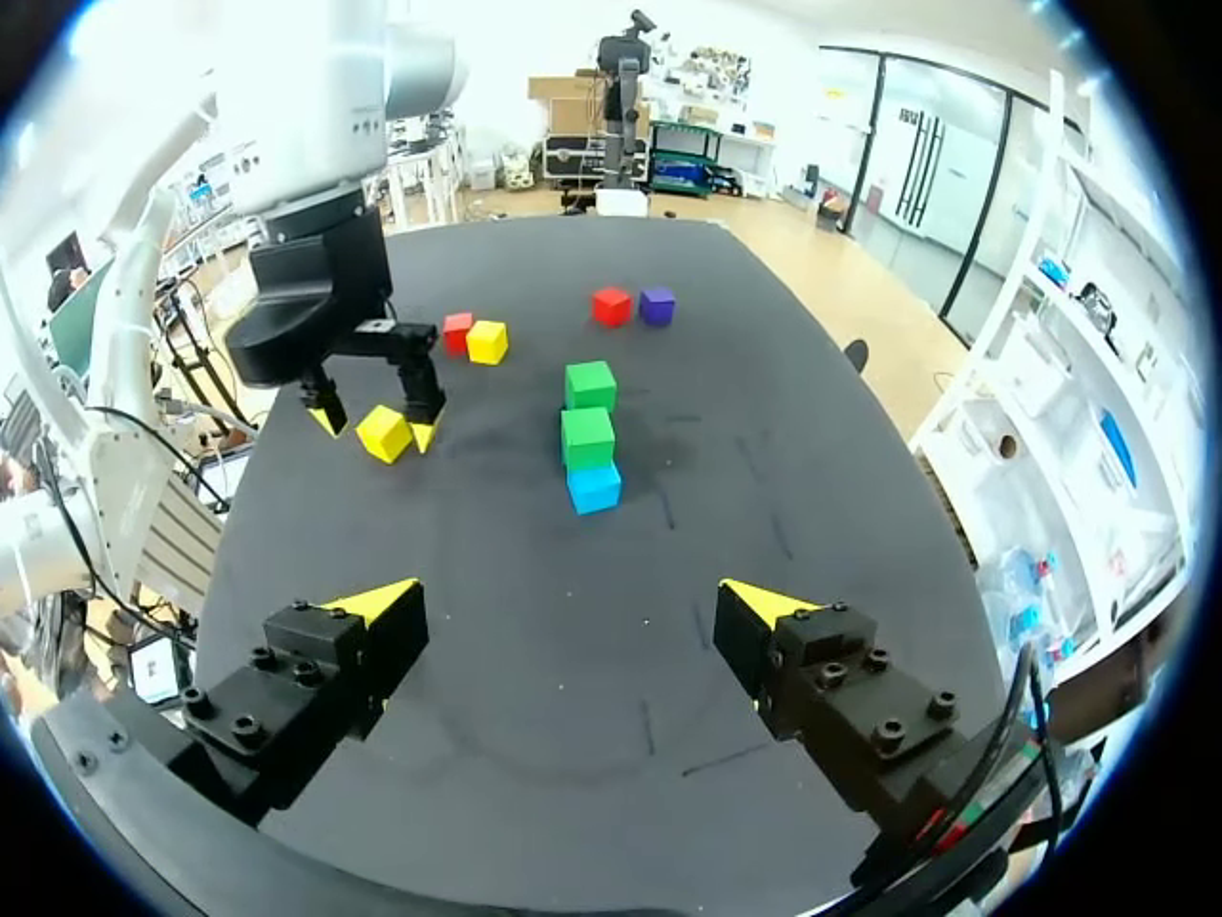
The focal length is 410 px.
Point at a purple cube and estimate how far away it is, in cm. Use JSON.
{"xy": [655, 300], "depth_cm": 42.0}
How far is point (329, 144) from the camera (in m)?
0.121
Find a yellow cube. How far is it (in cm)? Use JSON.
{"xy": [384, 430], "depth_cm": 28.5}
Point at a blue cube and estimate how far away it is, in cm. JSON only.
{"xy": [596, 486], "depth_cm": 26.4}
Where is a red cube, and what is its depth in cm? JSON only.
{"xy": [613, 304], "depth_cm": 41.0}
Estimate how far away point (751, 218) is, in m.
3.043
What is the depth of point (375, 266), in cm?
20.1
